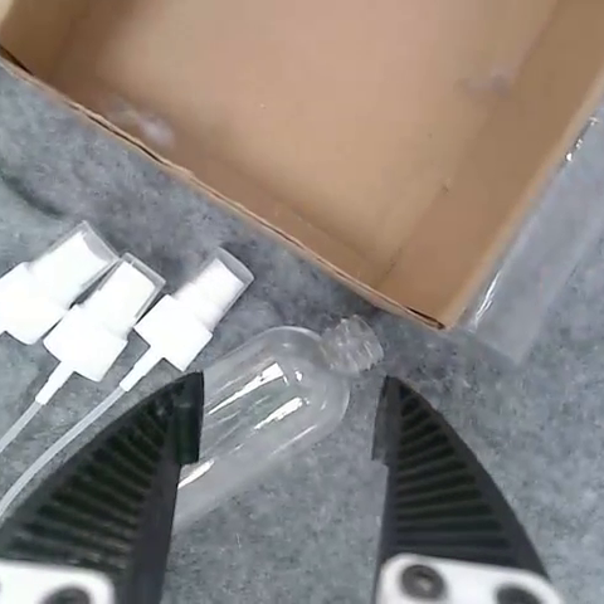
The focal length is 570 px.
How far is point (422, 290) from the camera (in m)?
0.19
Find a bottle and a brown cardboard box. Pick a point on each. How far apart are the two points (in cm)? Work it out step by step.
Bottle: pixel (278, 393), depth ≈ 21.9 cm
Brown cardboard box: pixel (388, 135), depth ≈ 21.3 cm
Offset in the image plane ≈ 10.6 cm
Depth offset = 21.9 - 21.3 = 0.6 cm
Distance = √(offset in the image plane² + depth offset²) = √(10.6² + 0.6²) = 10.6 cm
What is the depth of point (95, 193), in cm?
20.0
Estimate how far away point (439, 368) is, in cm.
23.0
